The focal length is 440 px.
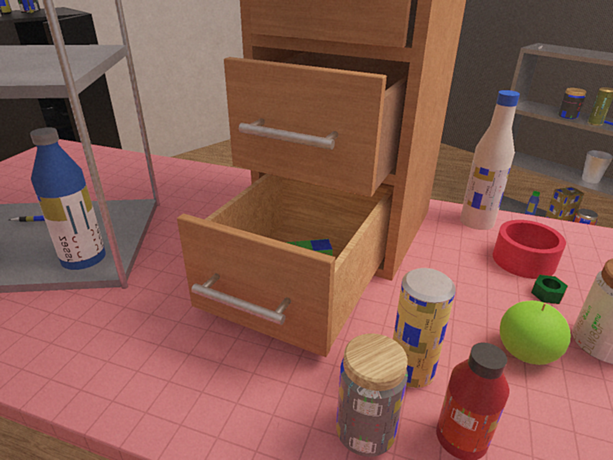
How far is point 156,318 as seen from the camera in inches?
23.09

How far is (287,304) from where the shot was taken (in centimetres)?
48.5

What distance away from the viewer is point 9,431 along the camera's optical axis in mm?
1401

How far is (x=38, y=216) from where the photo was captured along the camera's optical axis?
76.1cm

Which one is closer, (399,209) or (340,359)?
(340,359)

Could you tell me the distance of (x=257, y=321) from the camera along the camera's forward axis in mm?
536

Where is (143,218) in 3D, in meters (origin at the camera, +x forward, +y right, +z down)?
(0.778, -0.286, -0.021)

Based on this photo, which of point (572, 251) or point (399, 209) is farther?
point (572, 251)

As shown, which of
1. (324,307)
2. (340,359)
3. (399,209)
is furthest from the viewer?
(399,209)

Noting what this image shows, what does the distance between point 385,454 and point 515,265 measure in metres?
0.37

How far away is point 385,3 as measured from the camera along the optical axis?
0.47 meters

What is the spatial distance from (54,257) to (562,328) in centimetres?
69.9

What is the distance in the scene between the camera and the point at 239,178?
94.8cm

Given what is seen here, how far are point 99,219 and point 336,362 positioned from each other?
49.7cm

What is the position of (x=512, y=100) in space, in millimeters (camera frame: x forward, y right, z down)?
(673, 313, -197)

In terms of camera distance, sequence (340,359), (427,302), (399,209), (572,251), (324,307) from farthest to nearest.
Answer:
(572,251) > (399,209) > (340,359) > (324,307) > (427,302)

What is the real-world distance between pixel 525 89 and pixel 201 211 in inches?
66.87

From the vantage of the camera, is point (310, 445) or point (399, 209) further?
point (399, 209)

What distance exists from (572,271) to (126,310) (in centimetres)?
66.0

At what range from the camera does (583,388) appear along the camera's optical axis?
499mm

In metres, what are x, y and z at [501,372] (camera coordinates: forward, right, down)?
(0.379, 0.167, 0.122)

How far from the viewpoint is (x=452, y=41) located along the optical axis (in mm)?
625

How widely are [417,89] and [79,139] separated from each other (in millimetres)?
1703
